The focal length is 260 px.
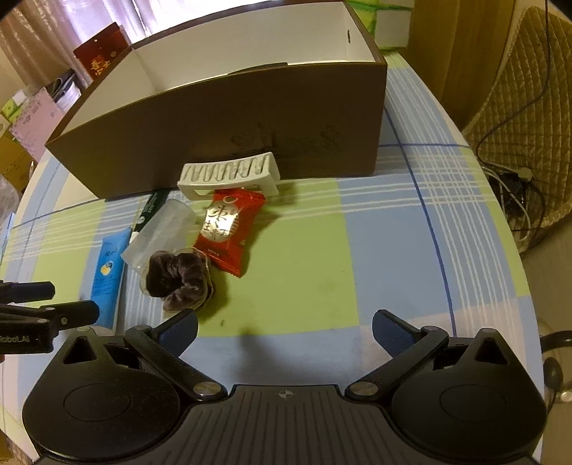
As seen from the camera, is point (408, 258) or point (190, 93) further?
point (408, 258)

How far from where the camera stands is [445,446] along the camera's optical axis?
0.033 m

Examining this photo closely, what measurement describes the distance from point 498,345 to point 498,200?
671 mm

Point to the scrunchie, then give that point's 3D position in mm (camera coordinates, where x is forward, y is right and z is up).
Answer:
[178, 279], at (193, -82, -24)

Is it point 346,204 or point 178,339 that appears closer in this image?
point 178,339

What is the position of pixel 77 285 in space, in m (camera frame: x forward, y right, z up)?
(0.243, -0.246, -0.045)

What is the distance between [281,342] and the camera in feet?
0.616

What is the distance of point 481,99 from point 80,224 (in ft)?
3.524

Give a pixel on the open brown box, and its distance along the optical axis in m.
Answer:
(214, 118), 0.182 m

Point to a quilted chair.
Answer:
[528, 89]

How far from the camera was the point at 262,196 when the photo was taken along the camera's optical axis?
0.211 m

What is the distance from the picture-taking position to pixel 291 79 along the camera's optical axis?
0.149m

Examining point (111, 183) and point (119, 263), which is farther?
point (111, 183)

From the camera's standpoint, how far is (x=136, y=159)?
0.734 ft

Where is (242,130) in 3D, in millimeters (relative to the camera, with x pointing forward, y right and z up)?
(194, -33, 92)

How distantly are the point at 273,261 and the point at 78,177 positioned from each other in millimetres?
262

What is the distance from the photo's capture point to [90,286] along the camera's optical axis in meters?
0.239

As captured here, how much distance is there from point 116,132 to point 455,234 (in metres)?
0.313

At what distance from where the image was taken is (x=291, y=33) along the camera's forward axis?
0.294 metres

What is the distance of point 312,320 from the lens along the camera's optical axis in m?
0.192
